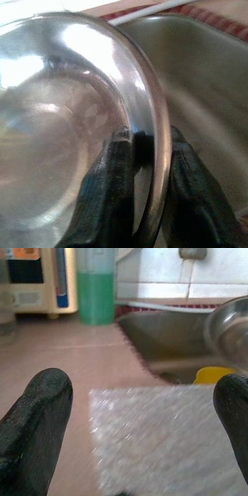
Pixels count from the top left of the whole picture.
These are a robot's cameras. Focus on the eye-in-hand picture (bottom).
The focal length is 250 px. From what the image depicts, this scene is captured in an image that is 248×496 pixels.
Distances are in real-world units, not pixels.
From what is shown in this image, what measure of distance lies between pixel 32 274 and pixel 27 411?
0.335m

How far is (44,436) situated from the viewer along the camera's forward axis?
7.0 cm

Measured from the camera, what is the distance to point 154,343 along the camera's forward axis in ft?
1.839

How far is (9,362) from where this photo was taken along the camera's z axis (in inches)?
11.01

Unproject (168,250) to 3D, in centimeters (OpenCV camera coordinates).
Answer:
(10.3, -28.5, 55.6)

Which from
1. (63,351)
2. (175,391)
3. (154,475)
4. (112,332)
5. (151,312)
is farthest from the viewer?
(151,312)

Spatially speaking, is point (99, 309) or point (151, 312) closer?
point (99, 309)

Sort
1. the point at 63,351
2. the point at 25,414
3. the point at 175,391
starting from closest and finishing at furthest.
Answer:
the point at 25,414
the point at 175,391
the point at 63,351

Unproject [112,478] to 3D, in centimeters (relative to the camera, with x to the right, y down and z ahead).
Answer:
(-0.7, 6.2, 14.0)

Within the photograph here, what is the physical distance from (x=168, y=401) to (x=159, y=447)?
5.1 cm

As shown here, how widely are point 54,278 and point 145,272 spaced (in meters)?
0.278

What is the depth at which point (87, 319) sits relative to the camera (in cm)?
39.9

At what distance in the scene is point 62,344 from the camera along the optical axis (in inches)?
13.07

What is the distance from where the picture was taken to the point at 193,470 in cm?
14.5

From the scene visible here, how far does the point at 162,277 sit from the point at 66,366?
413 mm

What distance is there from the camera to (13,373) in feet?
0.857

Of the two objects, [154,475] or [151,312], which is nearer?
[154,475]

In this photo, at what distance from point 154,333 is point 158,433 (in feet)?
1.327

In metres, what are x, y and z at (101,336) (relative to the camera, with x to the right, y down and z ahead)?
(-0.034, -0.054, 0.367)

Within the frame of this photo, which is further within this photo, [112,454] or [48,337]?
[48,337]

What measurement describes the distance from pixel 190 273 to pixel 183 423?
0.523 m

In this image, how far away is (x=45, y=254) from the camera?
13.42 inches

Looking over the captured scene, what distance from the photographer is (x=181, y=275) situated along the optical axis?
1.955 feet
